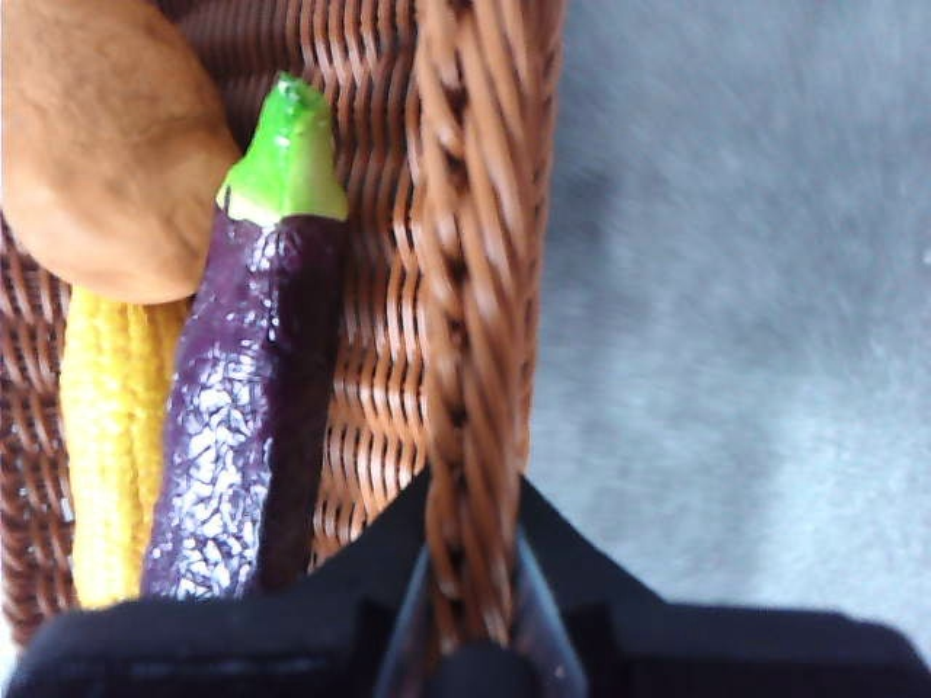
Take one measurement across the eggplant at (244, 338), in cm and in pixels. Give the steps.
True size ≈ 3.3 cm
Edges: (183, 329), (335, 352)
Apparent size = √((335 - 183)² + (352 - 329)²) = 154 px
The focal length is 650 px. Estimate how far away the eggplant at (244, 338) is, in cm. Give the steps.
Depth = focal length · true size / apparent size = 650 · 3.3 / 154 = 13.9 cm
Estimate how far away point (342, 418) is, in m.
0.165
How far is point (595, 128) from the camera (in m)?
0.165
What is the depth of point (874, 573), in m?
0.149
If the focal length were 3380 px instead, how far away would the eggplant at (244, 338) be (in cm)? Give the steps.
Depth = focal length · true size / apparent size = 3380 · 3.3 / 154 = 72.4 cm
